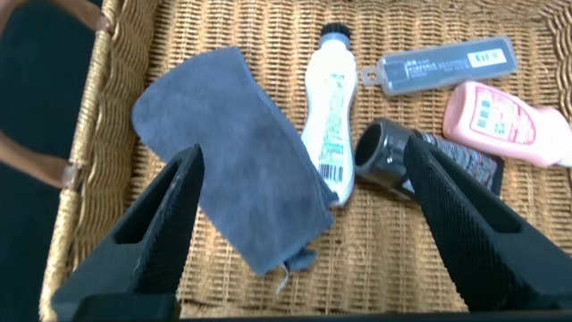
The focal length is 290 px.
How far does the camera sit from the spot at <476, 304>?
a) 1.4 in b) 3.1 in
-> b
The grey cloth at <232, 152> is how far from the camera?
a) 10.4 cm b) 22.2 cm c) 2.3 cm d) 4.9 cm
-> b
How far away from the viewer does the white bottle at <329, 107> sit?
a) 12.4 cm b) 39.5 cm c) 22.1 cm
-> c
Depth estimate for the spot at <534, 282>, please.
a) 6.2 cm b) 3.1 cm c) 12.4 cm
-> a
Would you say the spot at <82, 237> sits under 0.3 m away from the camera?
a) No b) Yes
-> b
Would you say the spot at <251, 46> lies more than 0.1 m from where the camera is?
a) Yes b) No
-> a
